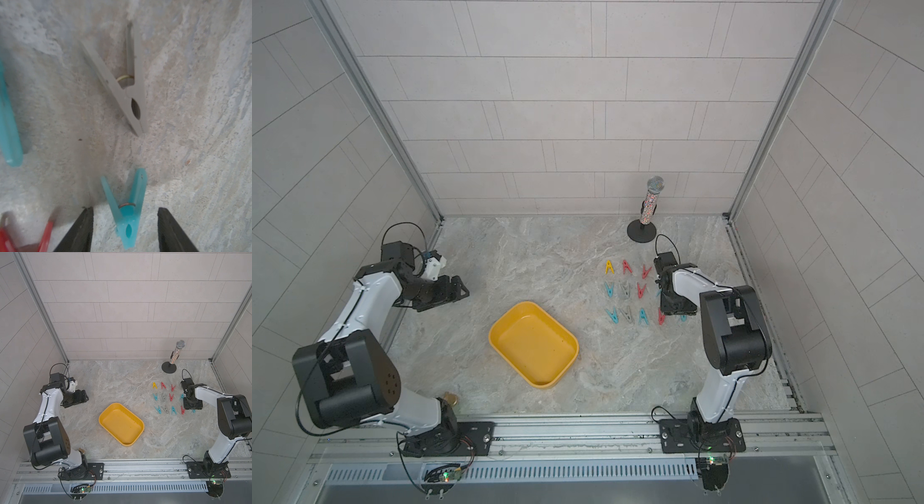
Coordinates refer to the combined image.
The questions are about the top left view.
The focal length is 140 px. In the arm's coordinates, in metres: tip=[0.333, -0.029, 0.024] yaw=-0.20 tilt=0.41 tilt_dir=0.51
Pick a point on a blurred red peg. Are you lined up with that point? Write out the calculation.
Blurred red peg: pixel (1, 240)
Spot straight below the gripper: (125, 213)
Offset right in the image ≈ -0.073 m
Offset up in the image ≈ -0.004 m
Image right, in the arm's axes = (cos(yaw), sin(yaw)) = (cos(-0.20), sin(-0.20)) = (0.980, -0.199)
Image up, in the arm's axes = (-sin(yaw), cos(yaw)) = (0.199, 0.980)
Move = offset right × image right + offset up × image up = -0.073 × (0.980, -0.199) + (-0.004) × (0.199, 0.980) = (-0.072, 0.011) m
New position = tip + move = (0.333, -0.029) + (-0.072, 0.011) = (0.261, -0.018) m
Length of the move = √((-0.072)² + 0.011²) = 0.073 m
Lined up (within 0.02 m)? 0.073 ≥ 0.02, so no
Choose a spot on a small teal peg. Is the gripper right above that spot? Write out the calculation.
Small teal peg: pixel (127, 226)
Spot straight below the gripper: (125, 213)
Offset right in the image ≈ 0.001 m
Offset up in the image ≈ -0.010 m
Image right, in the arm's axes = (cos(yaw), sin(yaw)) = (cos(-0.20), sin(-0.20)) = (0.980, -0.199)
Image up, in the arm's axes = (-sin(yaw), cos(yaw)) = (0.199, 0.980)
Move = offset right × image right + offset up × image up = 0.001 × (0.980, -0.199) + (-0.010) × (0.199, 0.980) = (-0.001, -0.010) m
New position = tip + move = (0.333, -0.029) + (-0.001, -0.010) = (0.332, -0.039) m
Length of the move = √((-0.001)² + (-0.010)²) = 0.010 m
Lined up (within 0.02 m)? 0.010 < 0.02, so yes
